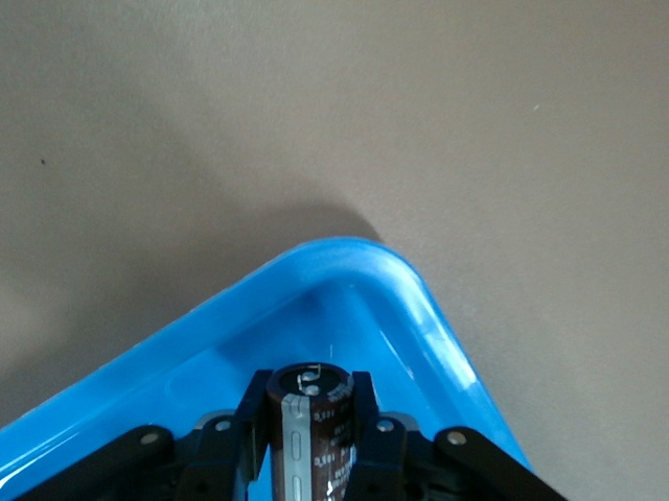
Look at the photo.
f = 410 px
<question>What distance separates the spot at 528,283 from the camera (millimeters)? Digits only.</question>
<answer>185</answer>
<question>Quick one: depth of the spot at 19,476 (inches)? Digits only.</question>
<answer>6.4</answer>
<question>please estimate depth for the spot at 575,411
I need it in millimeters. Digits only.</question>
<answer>204</answer>
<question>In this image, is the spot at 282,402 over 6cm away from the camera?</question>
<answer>Yes.</answer>
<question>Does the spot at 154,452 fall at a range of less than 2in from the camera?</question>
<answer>No.</answer>
